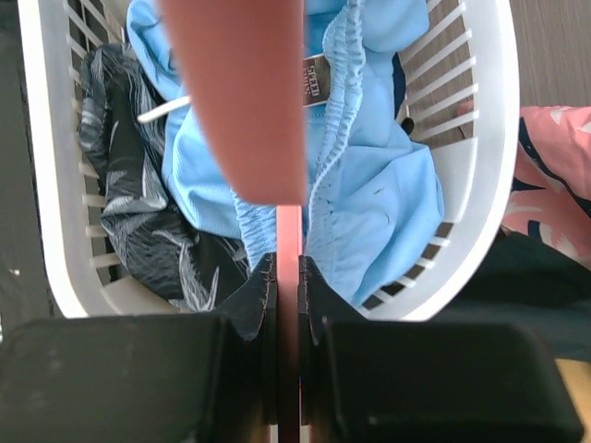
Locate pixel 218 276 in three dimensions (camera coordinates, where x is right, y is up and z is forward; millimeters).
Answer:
(-59, -42, 274)

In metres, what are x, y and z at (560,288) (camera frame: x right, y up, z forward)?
(0.262, -0.067, 0.355)

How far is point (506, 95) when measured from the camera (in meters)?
0.27

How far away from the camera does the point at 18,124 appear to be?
0.35m

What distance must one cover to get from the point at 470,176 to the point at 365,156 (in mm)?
86

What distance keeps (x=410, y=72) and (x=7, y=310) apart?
47.0cm

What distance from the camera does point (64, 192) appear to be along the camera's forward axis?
22.1cm

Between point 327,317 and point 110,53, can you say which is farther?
point 110,53

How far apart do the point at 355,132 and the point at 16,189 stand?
333 mm

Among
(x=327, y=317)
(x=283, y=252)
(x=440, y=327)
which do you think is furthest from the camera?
(x=283, y=252)

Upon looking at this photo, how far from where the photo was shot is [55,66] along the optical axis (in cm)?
22.5

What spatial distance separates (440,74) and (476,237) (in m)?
0.16

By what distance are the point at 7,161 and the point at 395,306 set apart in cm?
38.8

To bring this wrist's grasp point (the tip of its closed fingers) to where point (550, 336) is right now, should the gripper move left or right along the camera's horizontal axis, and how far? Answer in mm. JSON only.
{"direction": "right", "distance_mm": 27}

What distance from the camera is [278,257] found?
0.11 meters

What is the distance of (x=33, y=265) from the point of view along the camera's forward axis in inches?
14.01

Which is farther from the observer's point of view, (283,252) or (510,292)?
(510,292)

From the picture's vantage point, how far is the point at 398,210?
0.29m

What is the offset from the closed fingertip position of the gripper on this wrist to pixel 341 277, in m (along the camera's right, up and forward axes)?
(0.035, -0.023, 0.114)

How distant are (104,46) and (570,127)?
0.36 metres

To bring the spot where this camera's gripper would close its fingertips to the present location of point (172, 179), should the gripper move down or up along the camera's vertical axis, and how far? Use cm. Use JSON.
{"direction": "up", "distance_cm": 4.9}

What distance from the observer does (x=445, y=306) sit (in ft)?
1.00

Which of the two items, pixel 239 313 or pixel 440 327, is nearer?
pixel 440 327

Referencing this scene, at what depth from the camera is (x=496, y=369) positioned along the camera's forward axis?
3.1 centimetres

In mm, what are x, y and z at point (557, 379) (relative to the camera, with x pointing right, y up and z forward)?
(23, -14, 31)

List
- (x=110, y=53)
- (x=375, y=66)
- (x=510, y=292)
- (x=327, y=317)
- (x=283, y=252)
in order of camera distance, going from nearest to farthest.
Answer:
(x=327, y=317)
(x=283, y=252)
(x=110, y=53)
(x=375, y=66)
(x=510, y=292)

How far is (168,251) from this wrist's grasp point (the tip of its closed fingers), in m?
0.16
